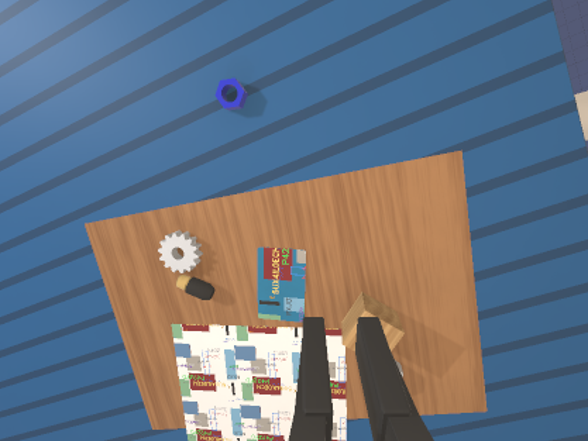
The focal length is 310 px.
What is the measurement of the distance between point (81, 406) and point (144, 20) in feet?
1.614

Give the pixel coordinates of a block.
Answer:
[371, 309]

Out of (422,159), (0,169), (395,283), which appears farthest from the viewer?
(0,169)

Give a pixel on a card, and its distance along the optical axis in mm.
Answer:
(281, 283), 345 mm

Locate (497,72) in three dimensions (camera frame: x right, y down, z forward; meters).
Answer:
(0.181, -0.131, 0.278)

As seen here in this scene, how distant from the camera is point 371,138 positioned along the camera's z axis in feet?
0.995

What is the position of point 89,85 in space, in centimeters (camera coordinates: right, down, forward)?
(-21.8, -14.3, 33.4)

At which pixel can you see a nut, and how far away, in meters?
(224, 89), 0.307 meters

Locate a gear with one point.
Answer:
[172,254]

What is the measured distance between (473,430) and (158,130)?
1.588 ft

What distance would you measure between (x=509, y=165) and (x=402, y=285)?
0.501ft

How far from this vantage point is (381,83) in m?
0.293

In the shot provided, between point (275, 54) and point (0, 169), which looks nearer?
point (275, 54)

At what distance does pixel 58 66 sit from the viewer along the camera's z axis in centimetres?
33.5

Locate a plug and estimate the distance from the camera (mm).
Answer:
(195,288), 341 mm

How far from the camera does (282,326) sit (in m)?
0.355

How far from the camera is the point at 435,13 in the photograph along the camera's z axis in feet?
0.906

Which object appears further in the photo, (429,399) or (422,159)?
(429,399)

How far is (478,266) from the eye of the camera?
312mm

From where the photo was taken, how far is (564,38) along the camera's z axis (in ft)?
2.634

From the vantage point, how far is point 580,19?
0.791 m

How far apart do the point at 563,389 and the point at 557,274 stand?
0.430 feet
